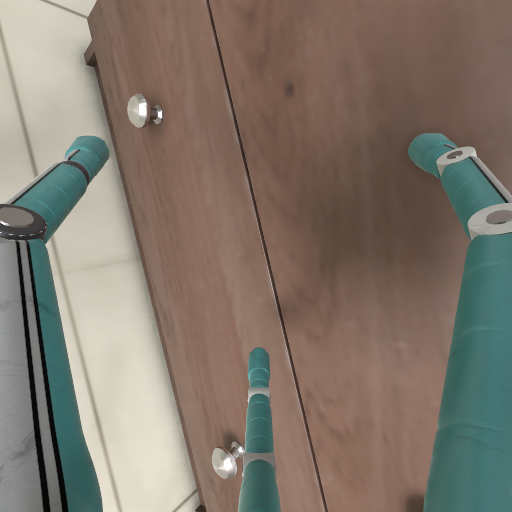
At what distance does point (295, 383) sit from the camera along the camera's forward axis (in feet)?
0.927

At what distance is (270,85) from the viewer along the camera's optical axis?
0.804ft

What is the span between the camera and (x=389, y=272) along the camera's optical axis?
0.687ft

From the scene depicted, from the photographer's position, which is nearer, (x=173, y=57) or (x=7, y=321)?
(x=7, y=321)

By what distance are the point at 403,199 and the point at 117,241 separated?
415mm

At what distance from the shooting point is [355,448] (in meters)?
0.251

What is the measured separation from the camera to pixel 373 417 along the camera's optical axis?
0.774 ft

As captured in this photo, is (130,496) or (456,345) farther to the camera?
(130,496)

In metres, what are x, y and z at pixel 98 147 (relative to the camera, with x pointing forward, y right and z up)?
(0.142, -0.075, 0.051)

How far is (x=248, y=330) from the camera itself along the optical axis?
0.310 m

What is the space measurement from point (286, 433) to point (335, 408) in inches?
2.90

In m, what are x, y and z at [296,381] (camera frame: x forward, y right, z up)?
(0.284, 0.038, -0.119)

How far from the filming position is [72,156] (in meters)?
0.124

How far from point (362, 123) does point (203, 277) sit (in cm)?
22.4

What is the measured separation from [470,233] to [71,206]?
125mm

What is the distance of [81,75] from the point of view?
0.467m

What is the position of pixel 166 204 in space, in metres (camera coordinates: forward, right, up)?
(0.365, -0.109, 0.063)

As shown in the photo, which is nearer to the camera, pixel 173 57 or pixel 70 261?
pixel 173 57

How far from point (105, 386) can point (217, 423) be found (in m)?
0.174

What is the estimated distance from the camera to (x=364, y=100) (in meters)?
0.201

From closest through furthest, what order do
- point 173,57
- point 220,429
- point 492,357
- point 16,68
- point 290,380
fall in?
1. point 492,357
2. point 290,380
3. point 173,57
4. point 220,429
5. point 16,68

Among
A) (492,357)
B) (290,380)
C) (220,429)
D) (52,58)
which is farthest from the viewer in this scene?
(52,58)

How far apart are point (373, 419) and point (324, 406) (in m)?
0.043
